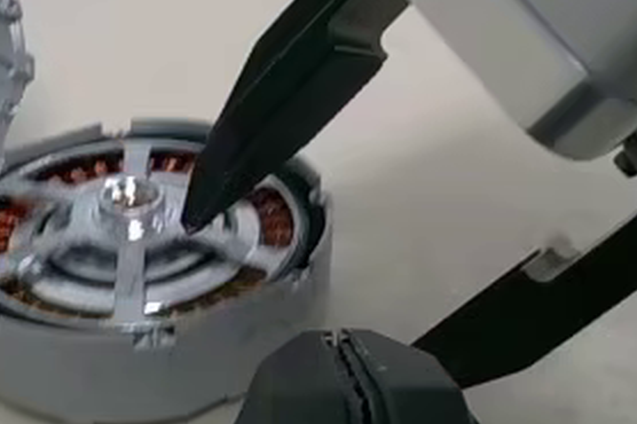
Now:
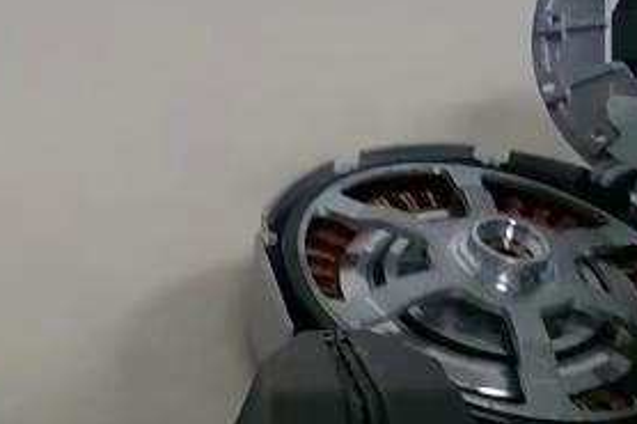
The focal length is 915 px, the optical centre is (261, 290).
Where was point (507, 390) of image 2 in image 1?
out of view
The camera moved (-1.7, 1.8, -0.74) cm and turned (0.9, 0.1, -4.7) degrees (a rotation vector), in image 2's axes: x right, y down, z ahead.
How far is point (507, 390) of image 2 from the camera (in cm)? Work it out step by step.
Same point in image 1: out of view, so can't triangulate
Depth: about 15.7 cm
